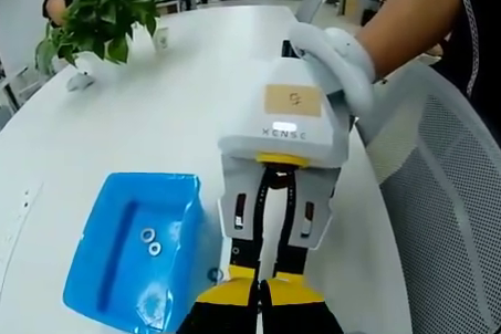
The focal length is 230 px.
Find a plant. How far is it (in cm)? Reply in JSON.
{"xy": [102, 17], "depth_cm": 35.1}
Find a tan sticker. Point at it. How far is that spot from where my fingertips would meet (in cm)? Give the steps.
Where the fingertips would meet: pixel (264, 283), depth ≈ 11.6 cm
Tan sticker: pixel (289, 100), depth ≈ 9.9 cm
Forward = object depth − fingertip depth = 9.9 − 11.6 = -1.7 cm
Right of the fingertips ≈ 1.0 cm
Down from the fingertips ≈ -9.1 cm
Total distance = √(forward² + right² + down²) = √((-1.7)² + 1.0² + (-9.1)²) = 9.3 cm
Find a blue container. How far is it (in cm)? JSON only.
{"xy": [138, 293], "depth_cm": 20.0}
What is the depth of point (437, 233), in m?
0.228
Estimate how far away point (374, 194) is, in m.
0.286
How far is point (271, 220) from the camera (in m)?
0.265
